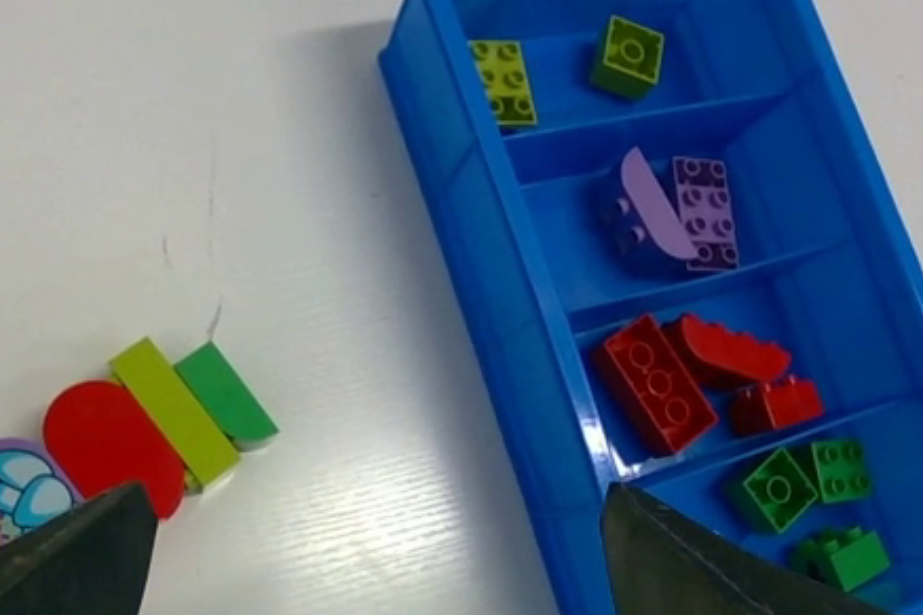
In a left-right flipped copy of this picture, which side would the green brick at pixel 776,493 be on relative to the purple printed tile at pixel 11,489, right or left?

left

To tow the green brick at pixel 776,493 further from the centre of the photo, which side of it should the rope be tied to, left or right?

right

For an arm entering from the right edge of the camera's view, which of the purple printed tile at pixel 11,489 or the green lego at pixel 626,70 is first in line?

the green lego

To centre the green lego at pixel 626,70 by extending the frame, which side should I extend, right or left?

right

To line up the gripper with the purple brick at pixel 702,178, which way, left or right, should the gripper be moved in the camera's view?

right

